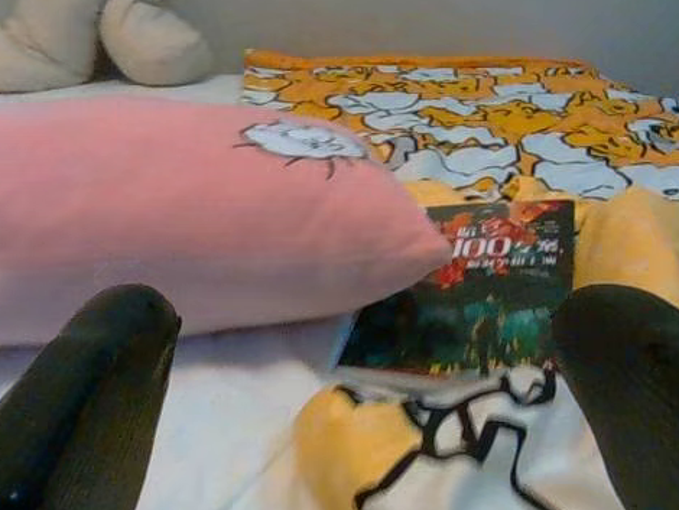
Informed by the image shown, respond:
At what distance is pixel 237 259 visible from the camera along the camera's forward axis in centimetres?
34.1

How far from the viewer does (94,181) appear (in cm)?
34.1

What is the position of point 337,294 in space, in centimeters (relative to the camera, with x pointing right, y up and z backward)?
(-0.1, -2.4, -35.6)

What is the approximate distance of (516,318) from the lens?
38.4 centimetres

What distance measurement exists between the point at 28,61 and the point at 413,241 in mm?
1069

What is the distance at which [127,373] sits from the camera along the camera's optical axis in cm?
7.8

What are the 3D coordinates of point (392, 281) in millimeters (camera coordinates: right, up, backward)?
(31, -16, -349)

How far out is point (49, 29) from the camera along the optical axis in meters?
1.116

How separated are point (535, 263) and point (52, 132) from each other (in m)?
0.339

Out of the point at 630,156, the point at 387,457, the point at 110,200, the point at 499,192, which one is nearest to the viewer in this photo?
the point at 387,457

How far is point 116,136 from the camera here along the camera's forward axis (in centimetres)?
36.7

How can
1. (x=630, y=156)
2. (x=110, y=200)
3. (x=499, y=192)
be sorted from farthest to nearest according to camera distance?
(x=630, y=156) > (x=499, y=192) > (x=110, y=200)

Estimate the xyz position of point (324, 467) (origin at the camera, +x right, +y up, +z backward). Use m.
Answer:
(-0.008, -0.104, -0.285)

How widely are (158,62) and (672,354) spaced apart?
3.931 ft

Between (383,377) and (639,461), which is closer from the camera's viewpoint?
(639,461)

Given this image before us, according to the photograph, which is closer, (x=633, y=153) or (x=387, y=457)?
(x=387, y=457)

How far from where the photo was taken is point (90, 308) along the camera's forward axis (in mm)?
87

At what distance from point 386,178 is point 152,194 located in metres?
0.145

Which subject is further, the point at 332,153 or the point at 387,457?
the point at 332,153

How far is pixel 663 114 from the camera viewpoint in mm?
967

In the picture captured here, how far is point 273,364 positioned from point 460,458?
0.165 m

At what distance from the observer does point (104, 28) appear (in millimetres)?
1151
